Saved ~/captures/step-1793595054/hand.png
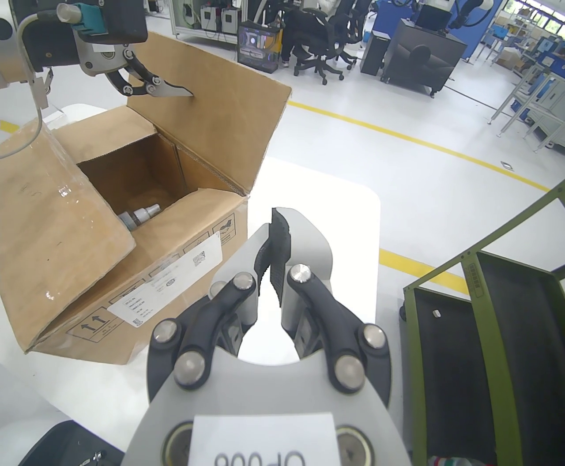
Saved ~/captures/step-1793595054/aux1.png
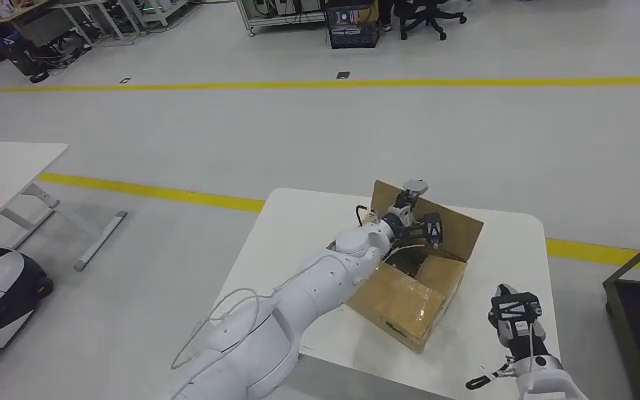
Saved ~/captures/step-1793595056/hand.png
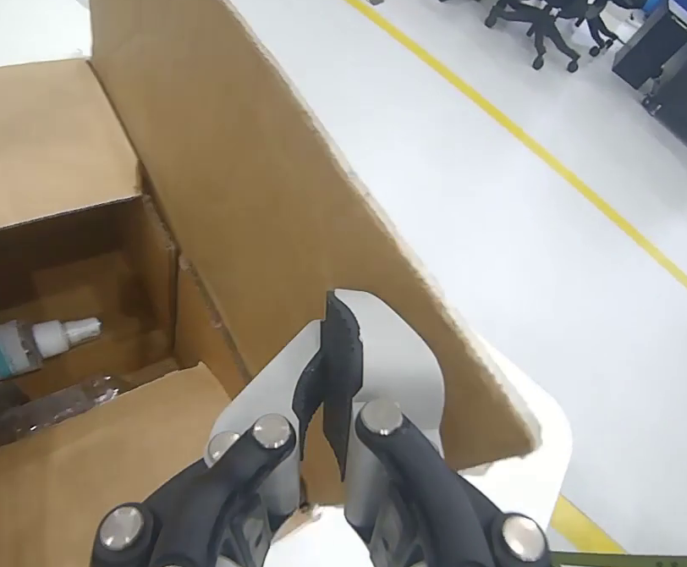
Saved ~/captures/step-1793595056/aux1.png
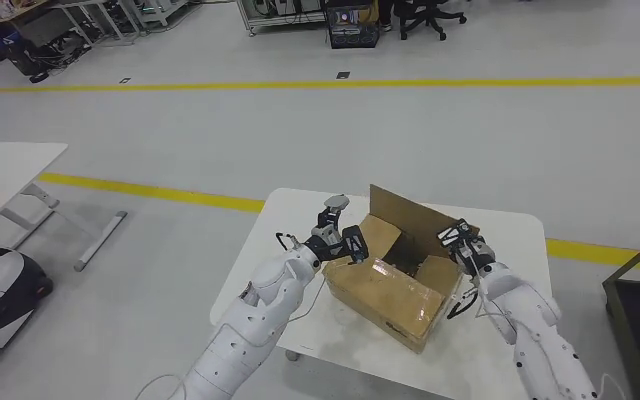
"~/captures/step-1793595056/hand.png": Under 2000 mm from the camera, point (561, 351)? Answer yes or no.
yes

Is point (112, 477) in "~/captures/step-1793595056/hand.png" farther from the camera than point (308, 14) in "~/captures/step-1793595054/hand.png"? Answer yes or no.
no

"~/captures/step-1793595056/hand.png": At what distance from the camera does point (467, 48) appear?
2227 mm

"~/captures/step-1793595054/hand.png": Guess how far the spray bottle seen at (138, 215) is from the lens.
376 mm

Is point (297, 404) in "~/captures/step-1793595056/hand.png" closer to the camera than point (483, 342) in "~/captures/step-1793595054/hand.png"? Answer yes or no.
yes

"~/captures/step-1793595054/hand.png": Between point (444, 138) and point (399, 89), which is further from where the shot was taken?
point (399, 89)

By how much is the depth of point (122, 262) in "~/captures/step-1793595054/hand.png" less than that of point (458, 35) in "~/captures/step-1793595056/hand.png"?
2061 mm

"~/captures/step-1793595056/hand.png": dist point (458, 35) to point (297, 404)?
2616 mm

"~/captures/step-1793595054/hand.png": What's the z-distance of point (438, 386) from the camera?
704 mm

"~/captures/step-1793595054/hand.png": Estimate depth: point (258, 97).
214 mm

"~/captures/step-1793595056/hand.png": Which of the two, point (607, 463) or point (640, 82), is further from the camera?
point (640, 82)

